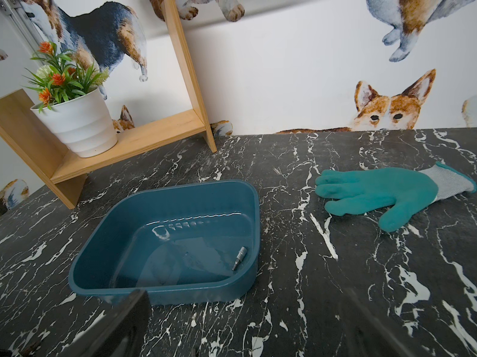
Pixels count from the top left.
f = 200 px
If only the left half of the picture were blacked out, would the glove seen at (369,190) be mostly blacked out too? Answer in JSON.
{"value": "no"}
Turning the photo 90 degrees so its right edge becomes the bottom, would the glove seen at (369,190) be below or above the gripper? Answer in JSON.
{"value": "below"}
